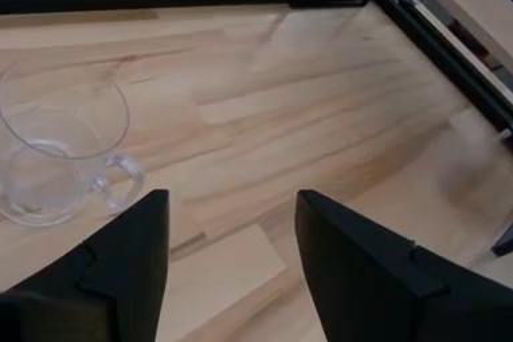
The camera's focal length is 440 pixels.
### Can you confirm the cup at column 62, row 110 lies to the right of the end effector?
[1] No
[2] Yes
[1]

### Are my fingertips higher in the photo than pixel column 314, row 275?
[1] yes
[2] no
[1]

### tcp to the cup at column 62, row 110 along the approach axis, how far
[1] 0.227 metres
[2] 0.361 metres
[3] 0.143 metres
[1]

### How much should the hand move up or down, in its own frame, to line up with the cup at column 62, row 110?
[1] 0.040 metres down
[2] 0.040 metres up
[1]

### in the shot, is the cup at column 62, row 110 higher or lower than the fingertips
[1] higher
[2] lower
[1]

